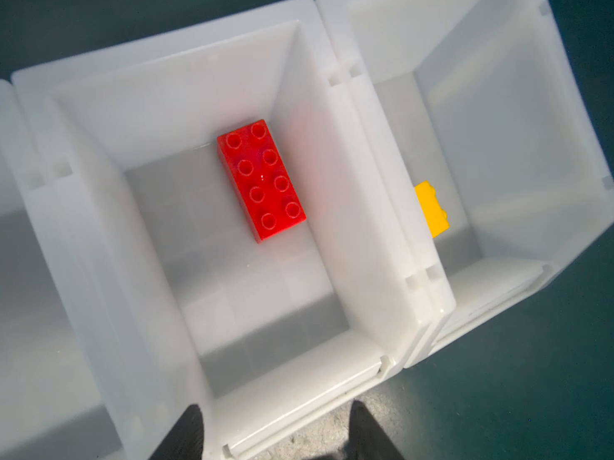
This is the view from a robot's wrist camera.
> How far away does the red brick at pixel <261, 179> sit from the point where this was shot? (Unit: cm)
The red brick at pixel <261, 179> appears at a camera distance of 16.7 centimetres.
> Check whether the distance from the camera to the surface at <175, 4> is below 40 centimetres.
Yes.
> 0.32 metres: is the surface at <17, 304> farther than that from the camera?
No.
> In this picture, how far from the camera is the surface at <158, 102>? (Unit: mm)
In camera coordinates, the surface at <158, 102> has a depth of 124 millimetres.
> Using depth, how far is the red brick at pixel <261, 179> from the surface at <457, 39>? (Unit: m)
The actual distance between the red brick at pixel <261, 179> and the surface at <457, 39> is close to 0.143 metres.
